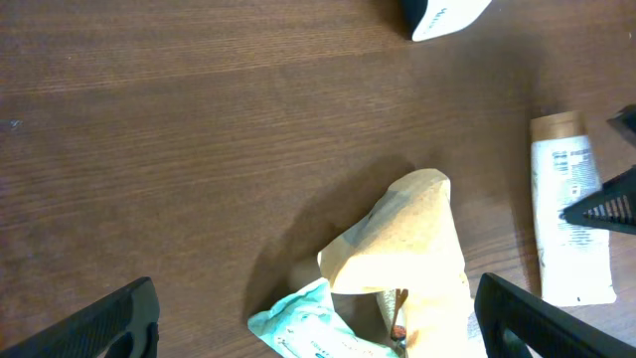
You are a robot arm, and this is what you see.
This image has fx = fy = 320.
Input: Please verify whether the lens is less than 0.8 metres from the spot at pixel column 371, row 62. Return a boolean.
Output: True
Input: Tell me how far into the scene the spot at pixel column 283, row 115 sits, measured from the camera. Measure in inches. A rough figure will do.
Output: 13 inches.
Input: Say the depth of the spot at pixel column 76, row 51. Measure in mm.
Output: 283 millimetres.
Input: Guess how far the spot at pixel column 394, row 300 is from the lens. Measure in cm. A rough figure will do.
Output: 30 centimetres.
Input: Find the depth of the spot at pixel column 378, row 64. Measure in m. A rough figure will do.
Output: 0.35 metres.
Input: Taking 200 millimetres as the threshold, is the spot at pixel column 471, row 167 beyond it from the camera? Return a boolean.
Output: True
